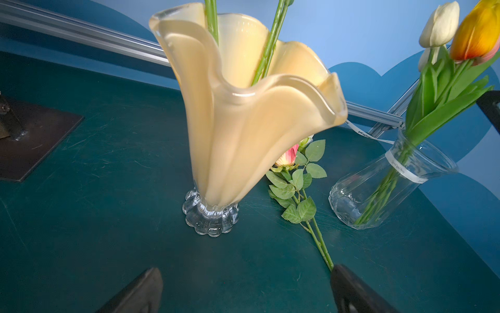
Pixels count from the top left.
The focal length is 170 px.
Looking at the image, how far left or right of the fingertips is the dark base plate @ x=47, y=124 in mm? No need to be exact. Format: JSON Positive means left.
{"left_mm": 306}
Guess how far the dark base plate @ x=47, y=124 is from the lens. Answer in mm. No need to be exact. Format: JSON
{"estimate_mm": 269}
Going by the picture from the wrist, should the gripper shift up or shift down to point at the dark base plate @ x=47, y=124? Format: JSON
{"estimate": "up"}
